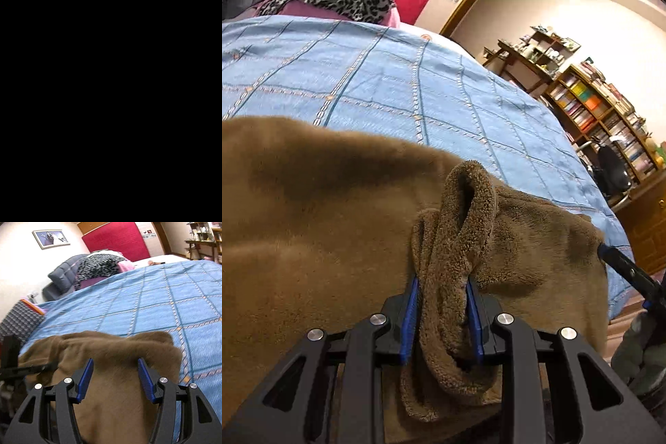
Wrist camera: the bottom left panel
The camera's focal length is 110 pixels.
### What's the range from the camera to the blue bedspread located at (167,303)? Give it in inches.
The camera is 11.7 inches from the blue bedspread located at (167,303).

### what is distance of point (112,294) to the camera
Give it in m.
Close to 0.540 metres.

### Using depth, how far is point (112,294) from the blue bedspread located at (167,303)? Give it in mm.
About 320 millimetres.

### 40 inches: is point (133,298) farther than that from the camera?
No

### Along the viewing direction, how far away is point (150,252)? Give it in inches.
About 98.1 inches from the camera.

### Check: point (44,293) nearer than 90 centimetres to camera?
No

